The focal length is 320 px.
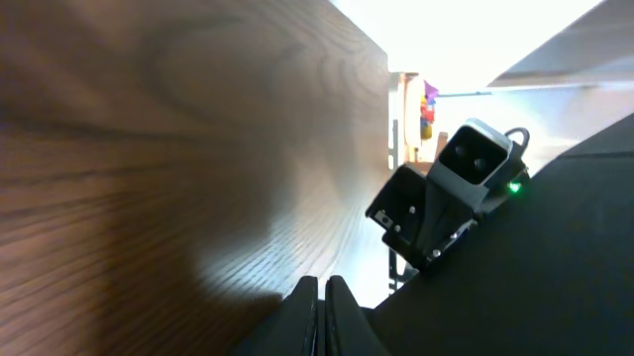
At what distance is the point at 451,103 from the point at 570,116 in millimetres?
794

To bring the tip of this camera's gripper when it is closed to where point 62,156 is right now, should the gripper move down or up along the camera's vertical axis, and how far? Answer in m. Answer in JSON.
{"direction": "up", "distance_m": 0.042}

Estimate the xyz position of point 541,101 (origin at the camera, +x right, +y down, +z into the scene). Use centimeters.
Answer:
(151.1, -52.4, 216.9)

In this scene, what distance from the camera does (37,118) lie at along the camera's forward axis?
11.2cm

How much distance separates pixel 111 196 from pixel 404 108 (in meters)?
1.130

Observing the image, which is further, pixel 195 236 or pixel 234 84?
pixel 234 84

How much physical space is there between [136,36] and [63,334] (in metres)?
0.130

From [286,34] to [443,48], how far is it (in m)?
0.744

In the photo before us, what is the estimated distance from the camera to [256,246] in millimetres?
256

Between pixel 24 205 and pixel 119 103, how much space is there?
5.5 cm

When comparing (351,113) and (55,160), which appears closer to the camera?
(55,160)

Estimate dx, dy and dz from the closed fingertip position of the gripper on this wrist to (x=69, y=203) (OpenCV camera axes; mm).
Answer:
(-96, -24, 28)

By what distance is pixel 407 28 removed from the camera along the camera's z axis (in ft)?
2.204

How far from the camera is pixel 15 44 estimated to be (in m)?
0.106

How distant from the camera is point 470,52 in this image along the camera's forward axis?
3.152ft

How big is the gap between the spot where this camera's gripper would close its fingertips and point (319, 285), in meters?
0.321

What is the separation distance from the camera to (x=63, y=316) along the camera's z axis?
123mm

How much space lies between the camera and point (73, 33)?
12.3cm

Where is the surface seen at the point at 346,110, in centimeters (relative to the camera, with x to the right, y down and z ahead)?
(4.0, -10.2, 48.4)

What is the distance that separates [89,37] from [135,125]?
0.039 metres

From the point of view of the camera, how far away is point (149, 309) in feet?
0.525

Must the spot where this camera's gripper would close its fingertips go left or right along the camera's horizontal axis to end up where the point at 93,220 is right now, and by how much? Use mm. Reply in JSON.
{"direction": "left", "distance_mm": 93}

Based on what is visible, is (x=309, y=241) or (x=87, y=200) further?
(x=309, y=241)

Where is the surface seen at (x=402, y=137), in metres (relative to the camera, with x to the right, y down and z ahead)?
(0.308, -0.149, 1.189)

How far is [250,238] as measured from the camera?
9.67 inches

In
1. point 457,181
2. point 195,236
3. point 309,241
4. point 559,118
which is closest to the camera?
point 195,236

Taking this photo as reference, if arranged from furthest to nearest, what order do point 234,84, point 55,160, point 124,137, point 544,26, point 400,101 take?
1. point 400,101
2. point 544,26
3. point 234,84
4. point 124,137
5. point 55,160
